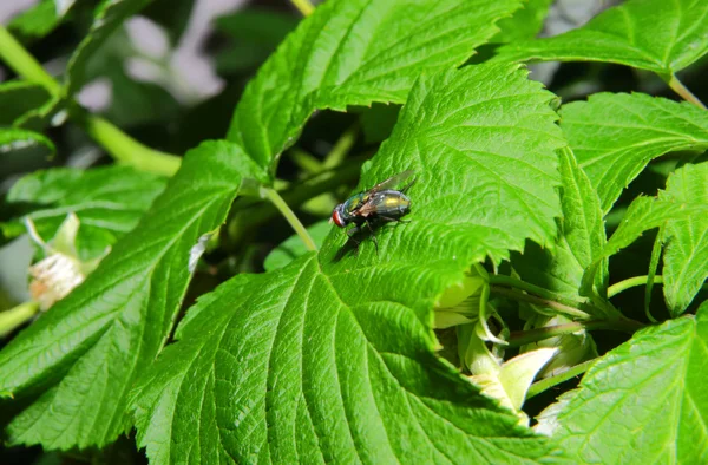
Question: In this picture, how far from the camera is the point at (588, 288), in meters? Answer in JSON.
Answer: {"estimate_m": 0.111}

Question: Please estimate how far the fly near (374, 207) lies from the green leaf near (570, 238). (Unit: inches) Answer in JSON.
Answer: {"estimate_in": 0.8}

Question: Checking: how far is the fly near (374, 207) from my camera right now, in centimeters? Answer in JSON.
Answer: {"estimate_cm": 11.9}

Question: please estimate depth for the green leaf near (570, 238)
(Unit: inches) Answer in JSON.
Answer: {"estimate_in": 4.5}

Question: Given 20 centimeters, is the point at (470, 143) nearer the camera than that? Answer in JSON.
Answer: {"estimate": true}

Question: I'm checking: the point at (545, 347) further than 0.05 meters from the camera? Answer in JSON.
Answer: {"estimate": true}

